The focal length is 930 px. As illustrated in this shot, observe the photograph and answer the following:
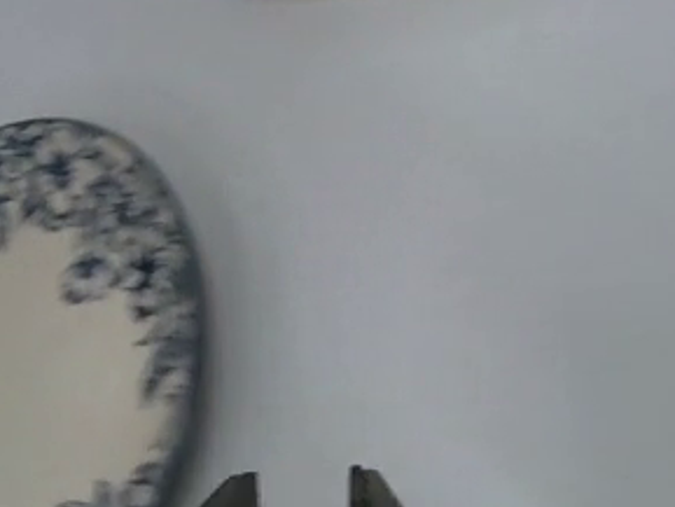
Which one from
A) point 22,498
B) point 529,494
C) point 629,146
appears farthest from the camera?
point 22,498

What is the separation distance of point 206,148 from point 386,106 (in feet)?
0.24

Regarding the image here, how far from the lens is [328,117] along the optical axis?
33.2 cm

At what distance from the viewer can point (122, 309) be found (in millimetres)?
335

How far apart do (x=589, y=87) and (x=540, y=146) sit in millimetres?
22

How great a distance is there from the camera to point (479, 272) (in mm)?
280

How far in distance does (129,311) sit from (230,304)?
39 millimetres

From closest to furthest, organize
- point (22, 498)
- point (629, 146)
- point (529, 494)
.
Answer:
point (529, 494) → point (629, 146) → point (22, 498)

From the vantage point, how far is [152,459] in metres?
0.30

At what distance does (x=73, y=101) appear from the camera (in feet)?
1.33

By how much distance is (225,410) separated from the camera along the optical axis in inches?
12.04

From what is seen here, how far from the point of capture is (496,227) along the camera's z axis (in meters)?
0.28

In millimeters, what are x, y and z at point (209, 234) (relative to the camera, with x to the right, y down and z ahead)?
(-47, -6, 338)

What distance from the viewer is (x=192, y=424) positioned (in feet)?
1.02

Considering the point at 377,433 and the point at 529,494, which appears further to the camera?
the point at 377,433

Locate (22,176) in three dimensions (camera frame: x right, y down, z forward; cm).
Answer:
(-12.8, -3.1, 38.0)

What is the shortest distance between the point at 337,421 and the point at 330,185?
83 mm

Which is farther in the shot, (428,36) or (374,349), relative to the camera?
(428,36)

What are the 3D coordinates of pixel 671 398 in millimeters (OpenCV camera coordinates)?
(87, 38, 239)

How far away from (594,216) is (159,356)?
0.492 feet

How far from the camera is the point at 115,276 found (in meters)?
0.34

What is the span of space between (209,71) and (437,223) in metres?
0.13

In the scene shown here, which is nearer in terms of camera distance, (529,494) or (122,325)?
(529,494)
